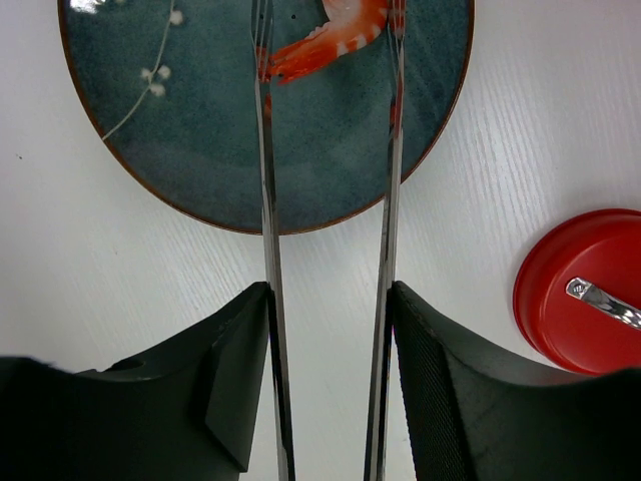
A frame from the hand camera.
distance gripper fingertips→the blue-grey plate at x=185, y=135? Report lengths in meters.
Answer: 0.139 metres
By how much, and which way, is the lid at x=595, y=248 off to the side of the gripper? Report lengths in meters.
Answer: Right: 0.154 metres
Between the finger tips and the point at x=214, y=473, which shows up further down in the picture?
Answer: The point at x=214, y=473
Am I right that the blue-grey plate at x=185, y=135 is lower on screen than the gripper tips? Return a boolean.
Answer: False
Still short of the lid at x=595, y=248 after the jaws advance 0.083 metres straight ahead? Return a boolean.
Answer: False
